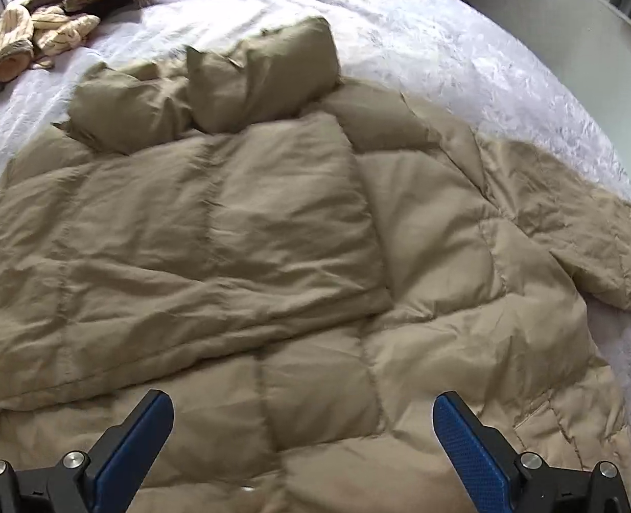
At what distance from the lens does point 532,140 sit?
31.5cm

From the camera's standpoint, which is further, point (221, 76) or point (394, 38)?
point (394, 38)

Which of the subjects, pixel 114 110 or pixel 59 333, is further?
pixel 114 110

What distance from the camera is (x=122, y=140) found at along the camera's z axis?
19.8 centimetres

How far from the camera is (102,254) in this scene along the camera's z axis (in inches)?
6.06

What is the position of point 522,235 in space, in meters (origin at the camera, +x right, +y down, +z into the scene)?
(0.154, -0.021, 0.200)

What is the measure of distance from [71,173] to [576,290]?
391mm

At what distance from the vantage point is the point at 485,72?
0.389 metres

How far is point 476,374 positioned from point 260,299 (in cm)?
12.8

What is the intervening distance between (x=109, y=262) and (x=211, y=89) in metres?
0.149

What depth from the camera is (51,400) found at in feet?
0.402

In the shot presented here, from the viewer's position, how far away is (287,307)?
165mm

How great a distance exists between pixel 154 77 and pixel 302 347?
0.873 ft

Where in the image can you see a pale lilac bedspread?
(427, 39)

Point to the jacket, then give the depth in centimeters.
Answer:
(401,464), 12.5 centimeters

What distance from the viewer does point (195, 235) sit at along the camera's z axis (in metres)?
0.173

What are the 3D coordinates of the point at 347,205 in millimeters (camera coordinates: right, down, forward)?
(19, -31, 190)

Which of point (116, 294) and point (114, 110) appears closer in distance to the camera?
point (116, 294)

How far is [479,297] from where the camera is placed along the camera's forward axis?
0.178m
